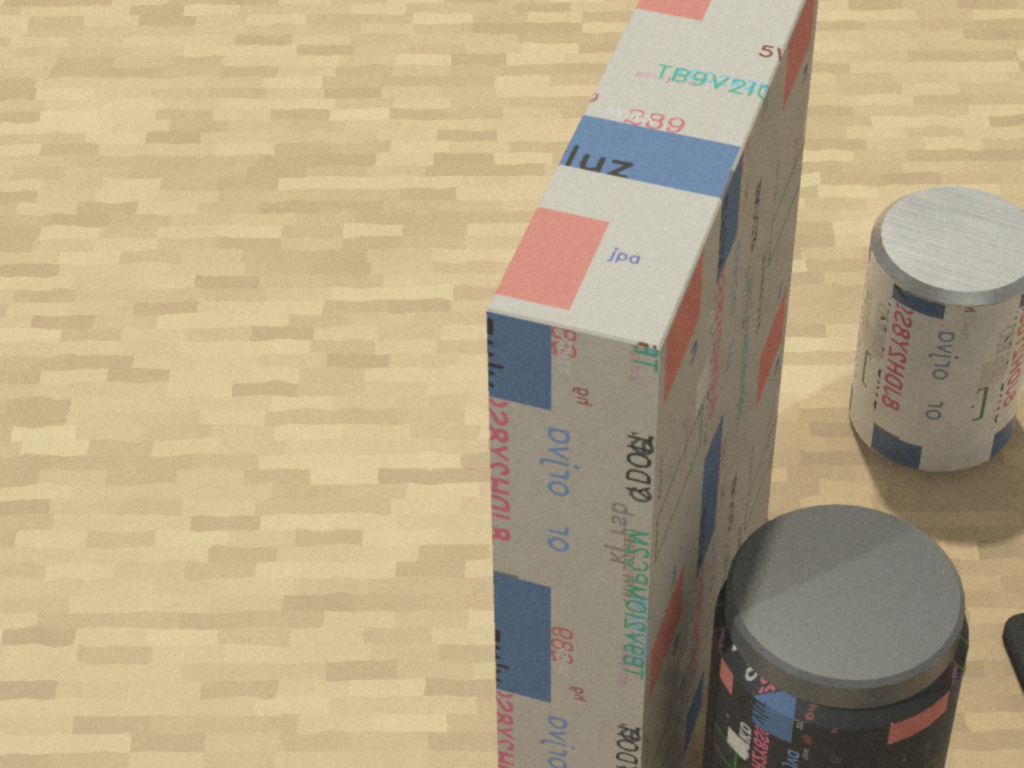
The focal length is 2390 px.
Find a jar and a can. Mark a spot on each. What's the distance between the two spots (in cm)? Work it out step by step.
Jar: pixel (836, 646), depth ~ 80.4 cm
Can: pixel (941, 330), depth ~ 99.4 cm
Gap across the image ~ 13.0 cm
Depth gap = 99.4 - 80.4 = 19.0 cm
Total distance = sqrt(gap across the image**2 + depth gap**2) = sqrt(13.0**2 + 19.0**2) = 23.0 cm
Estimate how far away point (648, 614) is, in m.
0.787
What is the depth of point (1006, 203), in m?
1.020
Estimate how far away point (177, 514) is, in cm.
104.8
